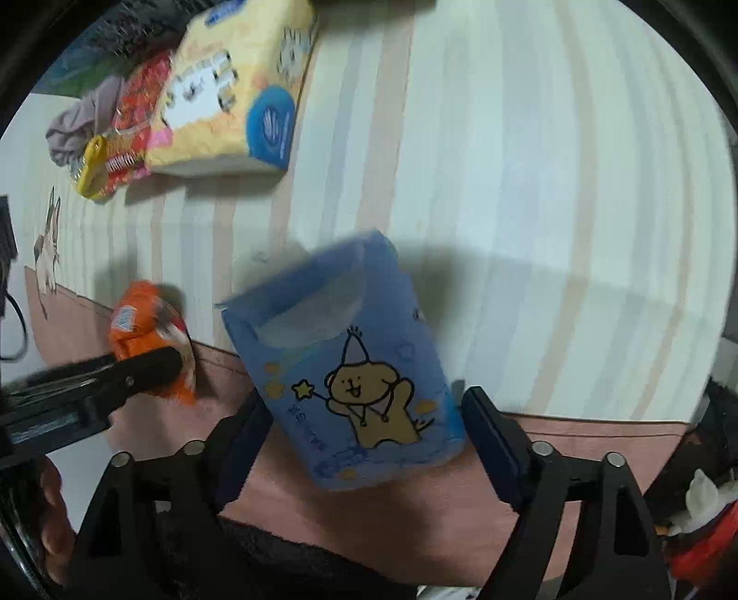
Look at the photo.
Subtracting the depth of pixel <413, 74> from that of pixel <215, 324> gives 0.035 m.
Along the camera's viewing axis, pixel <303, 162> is 0.087 m out.
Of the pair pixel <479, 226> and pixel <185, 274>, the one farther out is pixel <185, 274>.
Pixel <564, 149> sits 0.070 m from the camera.
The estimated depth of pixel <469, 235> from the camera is 0.086 m.
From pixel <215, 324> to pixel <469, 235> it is 0.104 m.
